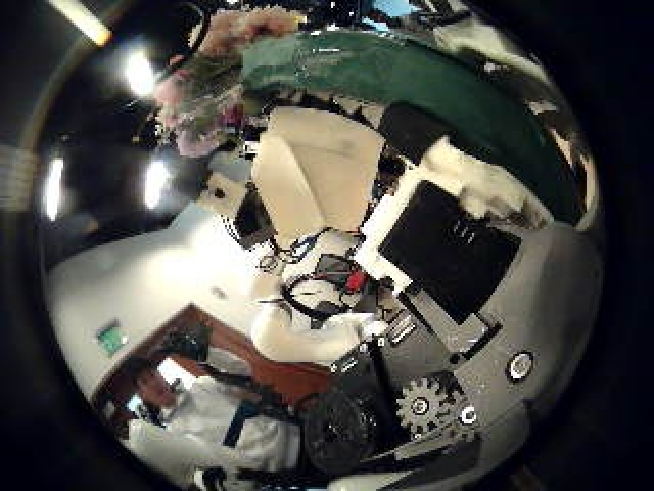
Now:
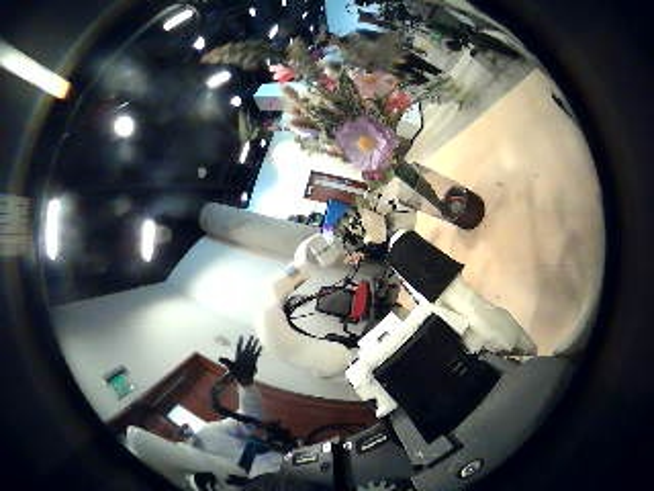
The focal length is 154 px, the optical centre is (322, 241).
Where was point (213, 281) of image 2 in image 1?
[215, 231]
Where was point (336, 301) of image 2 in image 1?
[333, 266]
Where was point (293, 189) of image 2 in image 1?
hidden
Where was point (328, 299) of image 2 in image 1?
[326, 265]
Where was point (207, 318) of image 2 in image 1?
[205, 268]
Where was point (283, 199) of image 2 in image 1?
hidden
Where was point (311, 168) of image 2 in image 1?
hidden
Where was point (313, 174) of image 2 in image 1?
hidden
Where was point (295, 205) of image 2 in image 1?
hidden
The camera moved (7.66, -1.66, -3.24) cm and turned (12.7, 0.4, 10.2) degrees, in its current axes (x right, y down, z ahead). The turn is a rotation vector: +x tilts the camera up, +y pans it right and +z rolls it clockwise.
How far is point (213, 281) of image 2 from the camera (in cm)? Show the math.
Match in image 1: (215, 231)
Lens distortion: too large to triangulate
Depth ≈ 201.7 cm
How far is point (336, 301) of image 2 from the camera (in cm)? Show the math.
Match in image 1: (333, 266)
Lens distortion: small
Corrected for the turn = (333, 266) rotated by (-12.7, -0.4, -10.2) degrees = (340, 300)
Shift in x = 340 - 336 = 4 px, too small to triangulate
Depth ≈ 218.0 cm
